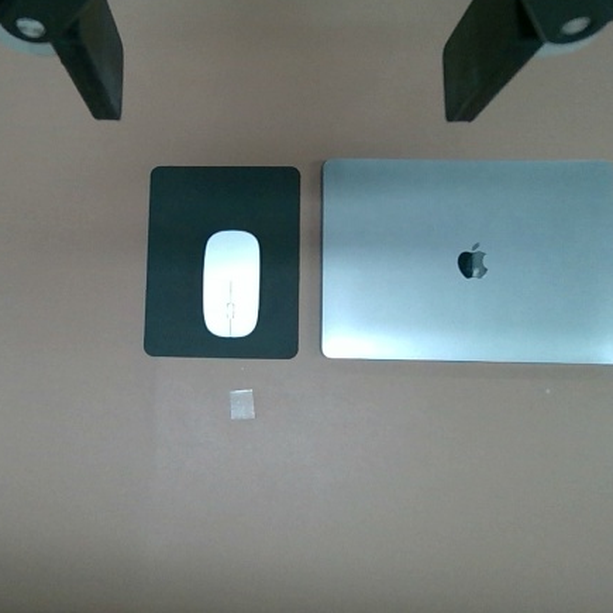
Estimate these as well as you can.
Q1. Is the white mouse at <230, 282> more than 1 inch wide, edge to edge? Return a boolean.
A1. True

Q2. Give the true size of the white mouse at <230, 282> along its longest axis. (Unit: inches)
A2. 4.5 inches.

